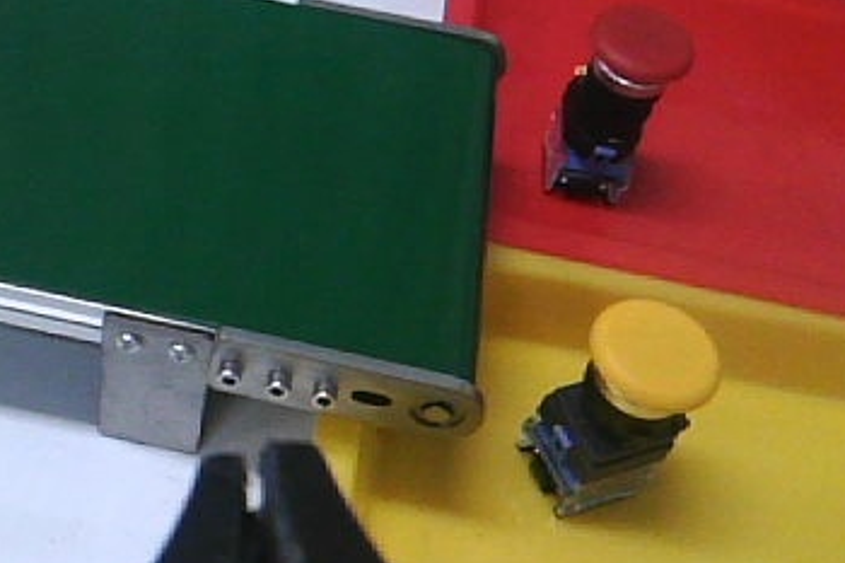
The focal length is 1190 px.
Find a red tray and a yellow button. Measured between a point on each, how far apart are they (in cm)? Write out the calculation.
Red tray: at (836, 163), depth ≈ 51.3 cm
Yellow button: at (655, 356), depth ≈ 34.6 cm
Gap across the image ≈ 14.7 cm
Depth gap = 51.3 - 34.6 = 16.7 cm
Straight-line distance = √(gap across the image² + depth gap²) = √(14.7² + 16.7²) = 22.2 cm
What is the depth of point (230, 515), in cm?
10.0
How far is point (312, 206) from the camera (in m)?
0.378
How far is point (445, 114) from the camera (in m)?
0.410
